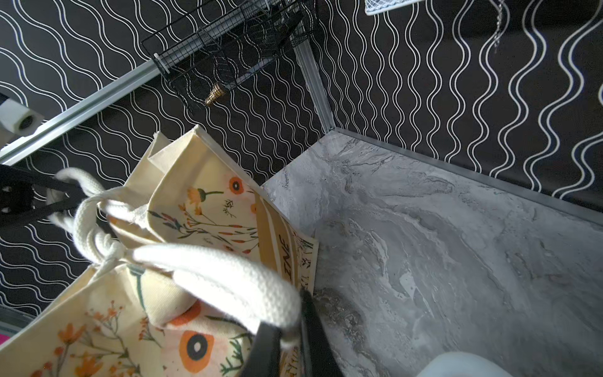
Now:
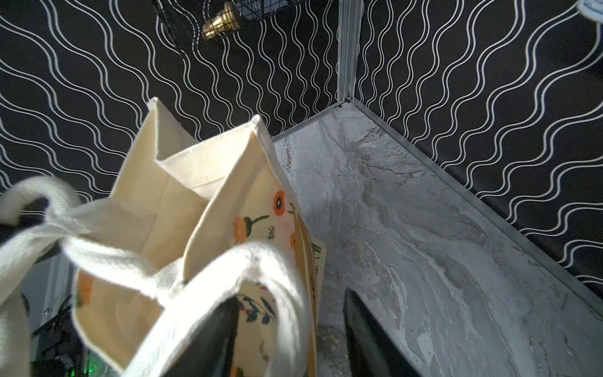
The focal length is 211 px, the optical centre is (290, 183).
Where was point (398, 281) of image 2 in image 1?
[378, 240]
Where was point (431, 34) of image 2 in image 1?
[358, 61]
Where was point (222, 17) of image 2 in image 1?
[215, 94]
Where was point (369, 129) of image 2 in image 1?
[347, 142]
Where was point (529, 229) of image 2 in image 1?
[493, 170]
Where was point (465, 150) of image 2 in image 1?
[417, 127]
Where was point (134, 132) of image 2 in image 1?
hidden
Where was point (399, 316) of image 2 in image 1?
[381, 266]
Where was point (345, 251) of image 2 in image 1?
[333, 230]
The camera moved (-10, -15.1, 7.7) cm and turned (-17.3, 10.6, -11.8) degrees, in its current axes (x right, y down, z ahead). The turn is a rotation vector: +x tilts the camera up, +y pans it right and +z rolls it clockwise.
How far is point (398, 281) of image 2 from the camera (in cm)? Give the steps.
In image 1: (378, 240)
Lens distortion: small
Without the rotation = (378, 240) rotated by (17.3, -10.6, 11.8) degrees = (327, 185)
Parallax in y = 185 - 281 = -96 px
Pixels from centre = 185 - 183 = 2 px
Depth = (focal length · move down - pixels from centre · move ahead) / parallax = (211 · (-15.1) - 2 · 7.7) / (-96) = (-3186.1 - 15.4) / (-96) = -3201.5 / (-96) = 33.3 cm
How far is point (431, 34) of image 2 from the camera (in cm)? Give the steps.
In image 1: (358, 61)
Lens distortion: small, but non-square pixels can throw off triangulation
Depth ≈ 36.8 cm
